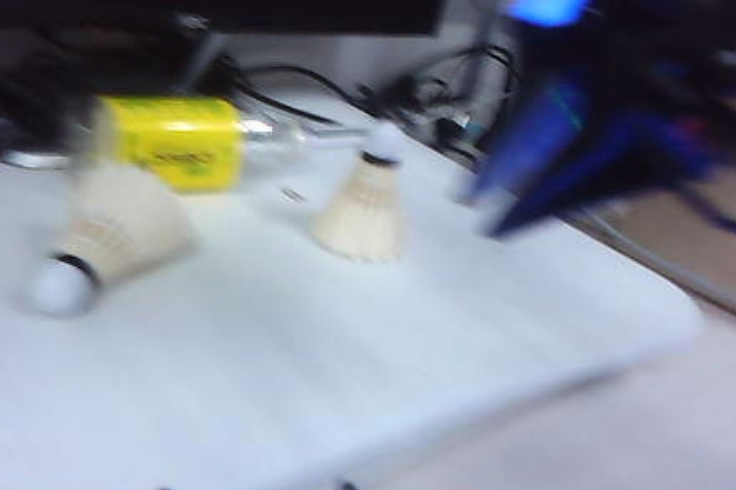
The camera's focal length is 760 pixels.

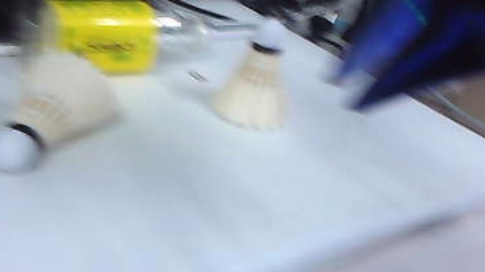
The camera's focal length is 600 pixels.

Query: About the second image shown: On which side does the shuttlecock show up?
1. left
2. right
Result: 1.
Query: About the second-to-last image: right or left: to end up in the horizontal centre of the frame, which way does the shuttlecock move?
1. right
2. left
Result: 1.
